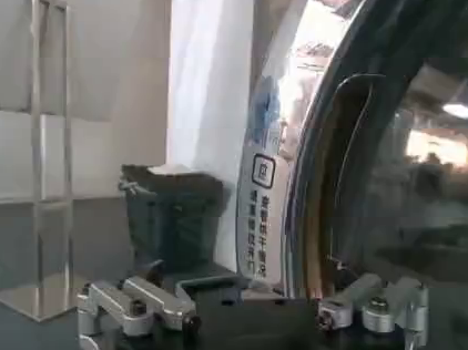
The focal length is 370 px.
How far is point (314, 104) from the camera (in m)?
0.235
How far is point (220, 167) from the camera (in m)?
1.662
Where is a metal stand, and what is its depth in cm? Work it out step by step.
Position in the image: (42, 299)
Edge pixels: (35, 320), (69, 46)
Apparent size = √((69 - 35)² + (320 - 46)²) = 276 px
Real size ≈ 91.2 cm
Distance from the camera = focal length · real size / apparent size = 370 · 91.2 / 276 = 122.3 cm
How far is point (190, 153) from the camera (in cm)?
187.4
